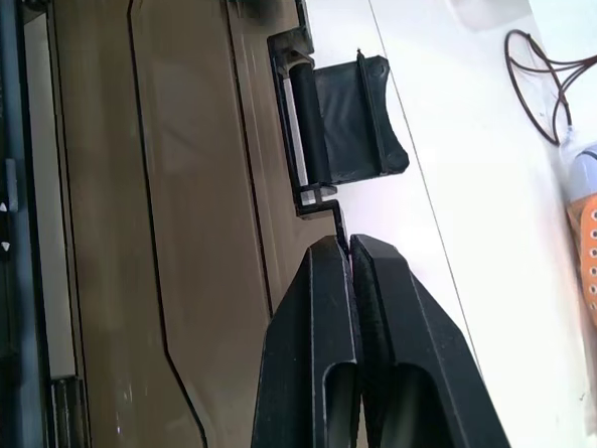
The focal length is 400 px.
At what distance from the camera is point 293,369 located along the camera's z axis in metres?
0.06

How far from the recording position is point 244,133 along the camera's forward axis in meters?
0.12

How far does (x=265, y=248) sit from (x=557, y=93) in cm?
44.5

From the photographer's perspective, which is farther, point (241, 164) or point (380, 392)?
point (241, 164)

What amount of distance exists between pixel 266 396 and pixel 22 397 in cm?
9.4

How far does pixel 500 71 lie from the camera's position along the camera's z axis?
0.38m

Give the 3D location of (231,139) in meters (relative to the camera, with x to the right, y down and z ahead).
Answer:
(-0.020, -0.026, 0.120)

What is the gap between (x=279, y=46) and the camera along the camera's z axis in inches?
4.35

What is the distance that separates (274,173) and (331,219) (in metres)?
0.02

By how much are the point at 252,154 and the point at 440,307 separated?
7.1cm

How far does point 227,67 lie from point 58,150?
0.06 m

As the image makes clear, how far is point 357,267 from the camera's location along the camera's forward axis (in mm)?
81

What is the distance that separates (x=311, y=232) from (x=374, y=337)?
0.05 meters

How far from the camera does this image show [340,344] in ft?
0.20

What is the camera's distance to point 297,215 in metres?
0.11

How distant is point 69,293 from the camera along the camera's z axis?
120 millimetres

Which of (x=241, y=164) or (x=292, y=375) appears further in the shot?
(x=241, y=164)

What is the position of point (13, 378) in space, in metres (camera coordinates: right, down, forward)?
(-0.082, 0.044, 0.110)

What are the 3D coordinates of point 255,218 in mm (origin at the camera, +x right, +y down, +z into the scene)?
(-12, -1, 114)

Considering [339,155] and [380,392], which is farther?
[339,155]

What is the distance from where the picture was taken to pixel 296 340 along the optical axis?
0.06 meters
